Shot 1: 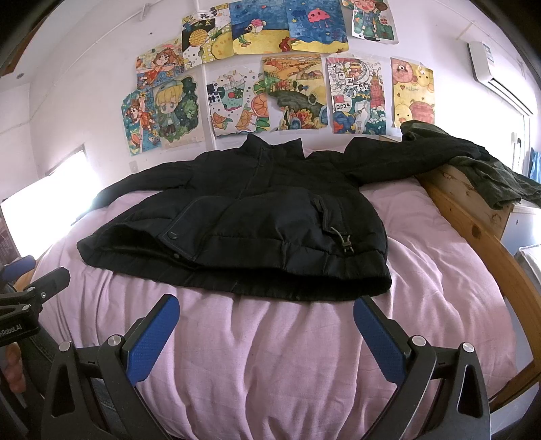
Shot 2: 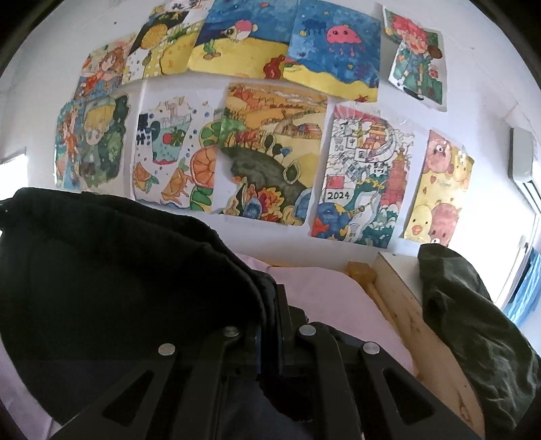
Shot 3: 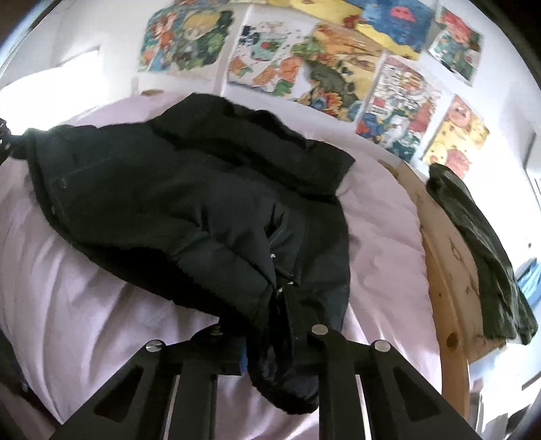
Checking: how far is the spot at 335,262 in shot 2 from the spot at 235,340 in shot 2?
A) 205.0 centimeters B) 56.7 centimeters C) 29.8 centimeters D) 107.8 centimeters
B
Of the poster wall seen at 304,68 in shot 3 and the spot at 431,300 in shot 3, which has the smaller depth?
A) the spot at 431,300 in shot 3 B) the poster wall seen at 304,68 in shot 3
A
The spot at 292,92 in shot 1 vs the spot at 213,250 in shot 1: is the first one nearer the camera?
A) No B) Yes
A
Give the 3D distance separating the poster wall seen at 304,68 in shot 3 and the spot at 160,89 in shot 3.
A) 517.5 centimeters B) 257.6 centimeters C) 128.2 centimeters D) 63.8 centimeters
D
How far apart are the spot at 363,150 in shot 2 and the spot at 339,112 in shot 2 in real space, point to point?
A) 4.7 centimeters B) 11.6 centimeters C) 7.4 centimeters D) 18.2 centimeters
B
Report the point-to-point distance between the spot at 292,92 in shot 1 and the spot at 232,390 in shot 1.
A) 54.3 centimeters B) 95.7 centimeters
B
